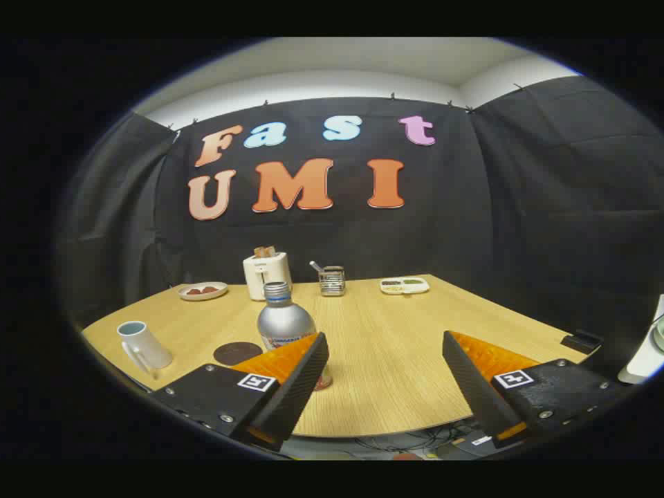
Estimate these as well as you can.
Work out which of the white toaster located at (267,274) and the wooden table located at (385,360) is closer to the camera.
the wooden table
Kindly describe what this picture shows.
The picture shows a fisheye view of a two-fingered gripper with orange pads in front of a wooden table holding several objects, including a bottle, a mug and a plate, with black curtains behind it.
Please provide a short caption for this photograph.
A gripper faces a wooden table set with assorted kitchen items before a black backdrop.
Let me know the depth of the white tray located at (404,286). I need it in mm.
660mm
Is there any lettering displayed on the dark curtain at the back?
Yes, there is lettering displayed on the dark curtain.
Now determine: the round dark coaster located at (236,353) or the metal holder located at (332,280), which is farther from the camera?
the metal holder
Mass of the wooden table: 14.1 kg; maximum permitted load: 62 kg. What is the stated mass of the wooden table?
The stated mass of the wooden table is 14.1 kg.
